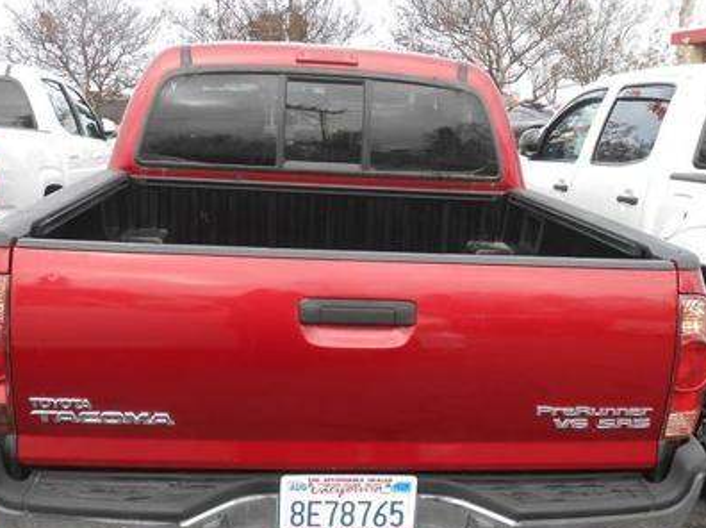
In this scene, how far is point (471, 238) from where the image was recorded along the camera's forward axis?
140 inches

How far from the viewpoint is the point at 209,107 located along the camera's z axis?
347 centimetres

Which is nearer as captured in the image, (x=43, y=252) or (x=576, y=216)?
(x=43, y=252)

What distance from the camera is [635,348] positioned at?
6.36 feet

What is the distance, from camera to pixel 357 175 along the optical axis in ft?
11.4

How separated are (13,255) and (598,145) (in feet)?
13.4

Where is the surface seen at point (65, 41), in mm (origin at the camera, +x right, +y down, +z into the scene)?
(-8707, -6679, 23935)

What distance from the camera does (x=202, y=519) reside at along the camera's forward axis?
1.91m

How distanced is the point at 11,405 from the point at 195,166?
1.67 m

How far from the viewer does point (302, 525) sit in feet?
6.43

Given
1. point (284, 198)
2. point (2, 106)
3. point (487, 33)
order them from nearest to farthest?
1. point (284, 198)
2. point (2, 106)
3. point (487, 33)

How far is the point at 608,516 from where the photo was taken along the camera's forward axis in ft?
6.50

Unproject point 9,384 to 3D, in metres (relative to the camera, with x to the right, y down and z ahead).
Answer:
(-0.85, 0.30, 1.90)

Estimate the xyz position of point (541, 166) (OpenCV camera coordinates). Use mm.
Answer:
(1452, -743, 5897)

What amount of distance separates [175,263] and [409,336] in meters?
0.60

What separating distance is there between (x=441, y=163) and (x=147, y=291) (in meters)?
1.96

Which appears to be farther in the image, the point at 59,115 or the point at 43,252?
the point at 59,115

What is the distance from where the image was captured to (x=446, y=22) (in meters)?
24.6

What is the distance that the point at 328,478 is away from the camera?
78.3 inches

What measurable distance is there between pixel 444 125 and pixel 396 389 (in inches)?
75.8

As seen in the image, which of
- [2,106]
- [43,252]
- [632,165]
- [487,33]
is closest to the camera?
[43,252]

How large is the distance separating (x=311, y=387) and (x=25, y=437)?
76cm
